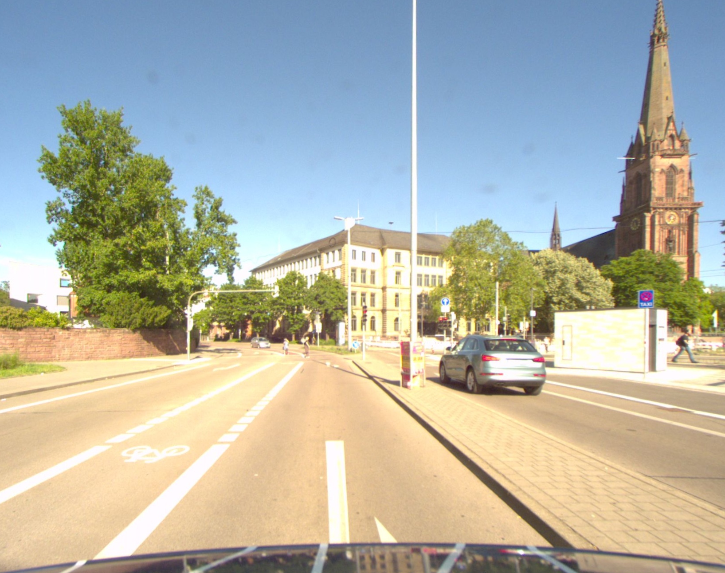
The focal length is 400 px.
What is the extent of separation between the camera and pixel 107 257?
97.6 feet

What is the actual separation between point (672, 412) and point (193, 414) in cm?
1099

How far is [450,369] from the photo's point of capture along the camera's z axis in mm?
12403

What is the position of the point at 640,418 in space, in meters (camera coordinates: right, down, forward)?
(5.81, 2.82, 8.81)

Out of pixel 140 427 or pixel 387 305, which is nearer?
pixel 140 427

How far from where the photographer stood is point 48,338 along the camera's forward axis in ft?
76.6

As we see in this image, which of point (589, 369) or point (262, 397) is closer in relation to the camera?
point (262, 397)

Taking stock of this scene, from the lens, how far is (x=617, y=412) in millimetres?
9468

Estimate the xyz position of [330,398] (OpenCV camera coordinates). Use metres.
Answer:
(-0.89, 3.03, 10.56)

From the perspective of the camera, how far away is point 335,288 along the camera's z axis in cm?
6841

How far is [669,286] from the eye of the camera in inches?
3174

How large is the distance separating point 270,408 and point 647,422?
7.92 m

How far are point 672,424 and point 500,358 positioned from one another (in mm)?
3386

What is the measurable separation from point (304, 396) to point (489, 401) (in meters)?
4.95

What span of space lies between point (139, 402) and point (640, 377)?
18977 mm

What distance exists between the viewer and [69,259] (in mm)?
32890

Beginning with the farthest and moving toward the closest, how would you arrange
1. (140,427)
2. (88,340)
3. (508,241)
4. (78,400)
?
(508,241) → (88,340) → (78,400) → (140,427)

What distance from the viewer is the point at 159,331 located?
107 feet

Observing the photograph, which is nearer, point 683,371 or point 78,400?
point 78,400

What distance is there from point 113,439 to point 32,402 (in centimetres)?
659

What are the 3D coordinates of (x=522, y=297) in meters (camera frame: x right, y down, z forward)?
(25.27, 2.11, 67.93)

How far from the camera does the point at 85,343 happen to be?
25.4 m

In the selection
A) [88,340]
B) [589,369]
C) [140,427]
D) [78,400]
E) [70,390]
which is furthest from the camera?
[88,340]
